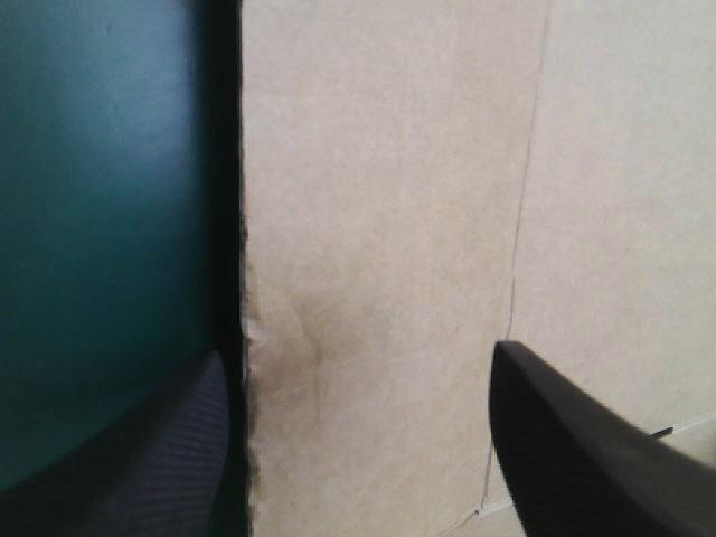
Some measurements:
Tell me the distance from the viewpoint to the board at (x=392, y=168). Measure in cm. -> 14.6cm.
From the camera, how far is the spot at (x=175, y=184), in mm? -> 120mm.
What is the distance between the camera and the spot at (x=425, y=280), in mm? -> 163mm.
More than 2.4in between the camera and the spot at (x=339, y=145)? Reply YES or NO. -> YES.
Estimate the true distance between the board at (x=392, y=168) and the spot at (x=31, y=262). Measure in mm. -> 85mm.
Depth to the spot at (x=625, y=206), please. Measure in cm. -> 20.5cm.
